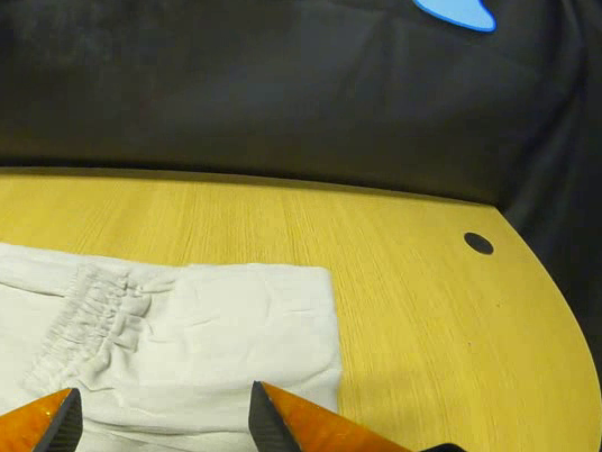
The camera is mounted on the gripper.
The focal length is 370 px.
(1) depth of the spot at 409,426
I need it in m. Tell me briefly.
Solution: The spot at 409,426 lies at roughly 0.255m from the camera.
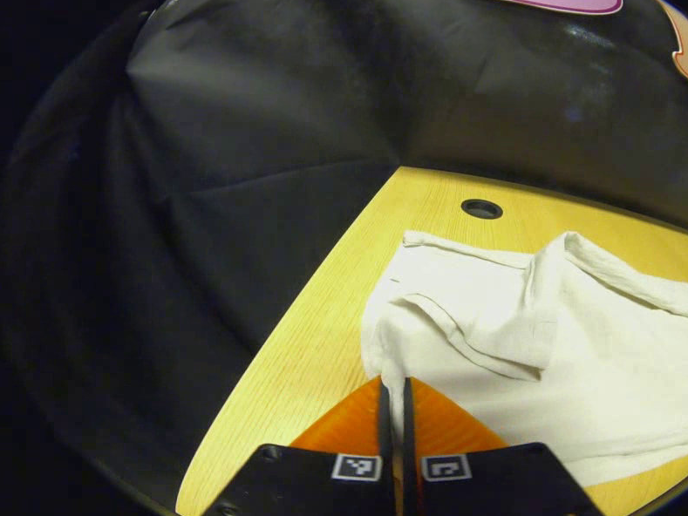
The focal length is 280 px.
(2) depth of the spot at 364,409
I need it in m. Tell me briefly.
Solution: The spot at 364,409 lies at roughly 0.102m from the camera.
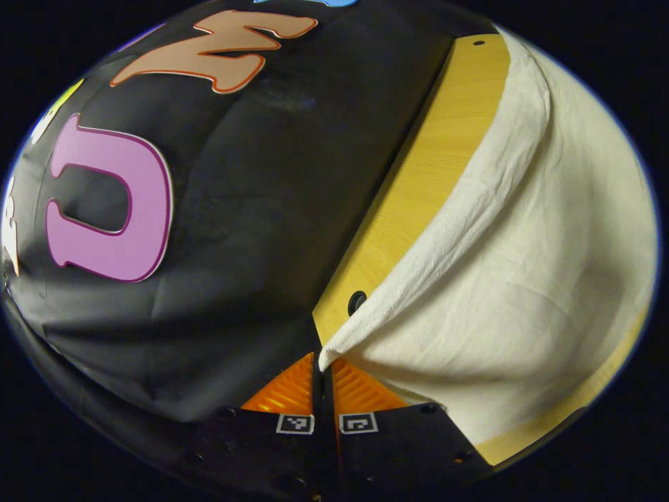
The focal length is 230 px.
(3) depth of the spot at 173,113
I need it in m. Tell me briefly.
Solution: The spot at 173,113 lies at roughly 0.215m from the camera.
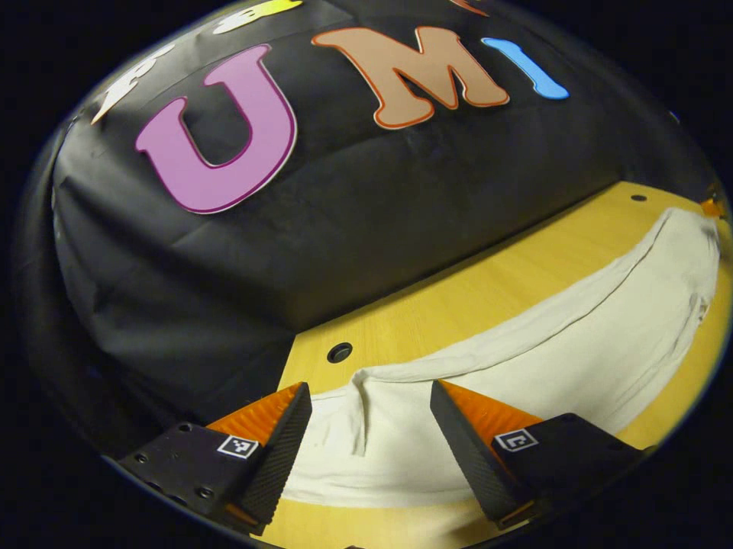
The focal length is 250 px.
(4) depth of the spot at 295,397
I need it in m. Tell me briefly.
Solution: The spot at 295,397 lies at roughly 0.114m from the camera.
